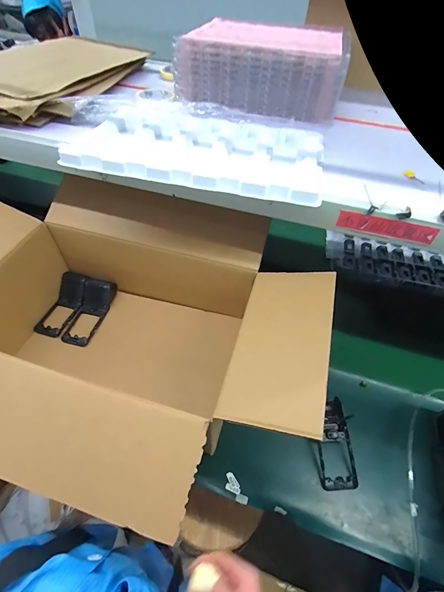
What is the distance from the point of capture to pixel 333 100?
2.072 feet

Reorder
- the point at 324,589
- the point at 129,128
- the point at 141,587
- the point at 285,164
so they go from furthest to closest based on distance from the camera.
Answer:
the point at 324,589 > the point at 129,128 > the point at 285,164 > the point at 141,587

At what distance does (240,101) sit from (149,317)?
1.839ft

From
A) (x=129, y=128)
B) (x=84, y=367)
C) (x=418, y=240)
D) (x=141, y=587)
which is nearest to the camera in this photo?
(x=141, y=587)

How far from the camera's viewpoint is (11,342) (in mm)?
706

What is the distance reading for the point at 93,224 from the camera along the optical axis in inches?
27.41

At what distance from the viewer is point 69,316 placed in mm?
778

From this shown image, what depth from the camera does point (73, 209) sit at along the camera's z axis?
2.309ft

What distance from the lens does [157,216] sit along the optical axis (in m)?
0.711

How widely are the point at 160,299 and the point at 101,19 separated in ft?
3.180

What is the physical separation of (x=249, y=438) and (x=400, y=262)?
775 mm

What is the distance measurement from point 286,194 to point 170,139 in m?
0.274

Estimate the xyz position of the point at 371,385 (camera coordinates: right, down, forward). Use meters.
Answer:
(0.374, 0.224, 0.747)

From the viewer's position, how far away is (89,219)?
0.697 m

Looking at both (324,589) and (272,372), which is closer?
(272,372)

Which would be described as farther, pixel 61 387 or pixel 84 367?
pixel 84 367

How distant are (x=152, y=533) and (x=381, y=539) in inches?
18.69

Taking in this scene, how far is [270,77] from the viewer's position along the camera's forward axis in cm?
62.6

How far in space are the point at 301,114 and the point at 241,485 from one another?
0.809 metres

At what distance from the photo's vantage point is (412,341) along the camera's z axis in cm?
95.5

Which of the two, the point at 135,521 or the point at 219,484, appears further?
the point at 219,484

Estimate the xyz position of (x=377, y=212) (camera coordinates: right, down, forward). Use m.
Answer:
(0.235, -0.126, 0.451)

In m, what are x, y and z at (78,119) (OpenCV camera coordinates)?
(-0.295, -0.363, 0.615)
